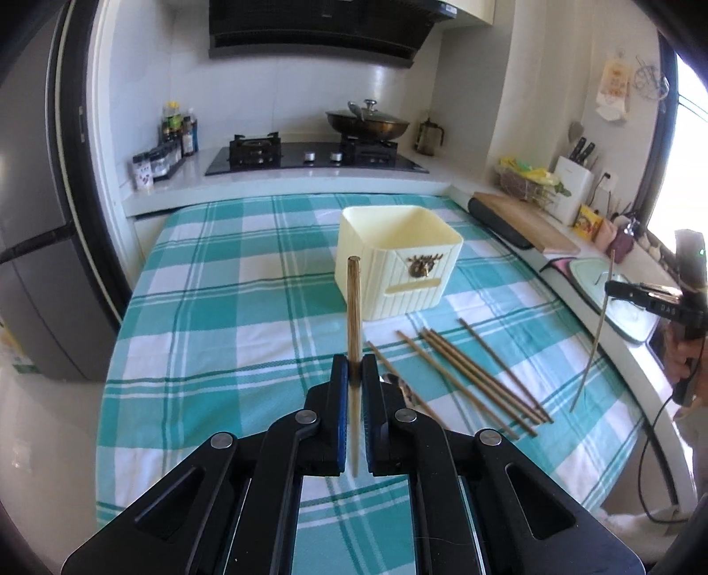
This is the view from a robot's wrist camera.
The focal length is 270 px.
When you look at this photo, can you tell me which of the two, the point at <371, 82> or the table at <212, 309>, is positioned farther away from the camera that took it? the point at <371, 82>
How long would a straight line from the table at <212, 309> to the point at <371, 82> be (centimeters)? 122.6 centimeters
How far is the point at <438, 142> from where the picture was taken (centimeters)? 113.3 centimeters
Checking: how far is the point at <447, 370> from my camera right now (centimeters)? 34.0 centimeters
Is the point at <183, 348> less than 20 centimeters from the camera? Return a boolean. false
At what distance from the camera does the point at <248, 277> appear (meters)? 0.445 meters
